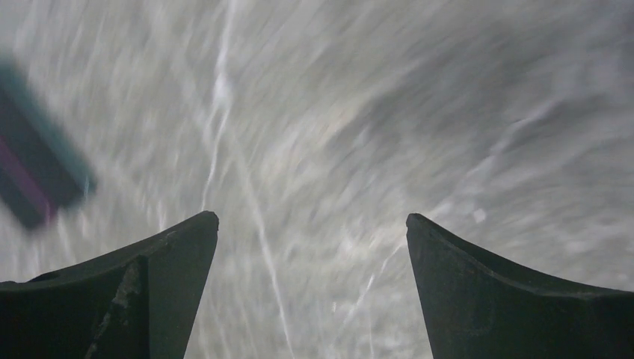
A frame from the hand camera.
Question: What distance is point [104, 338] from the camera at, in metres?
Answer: ~0.074 m

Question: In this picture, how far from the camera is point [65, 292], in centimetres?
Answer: ~6.3 cm

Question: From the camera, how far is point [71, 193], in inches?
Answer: ~12.5 in

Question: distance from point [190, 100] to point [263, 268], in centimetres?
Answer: ~14.3 cm

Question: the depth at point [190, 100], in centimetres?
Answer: ~23.9 cm

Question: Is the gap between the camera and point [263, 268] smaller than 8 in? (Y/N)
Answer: N

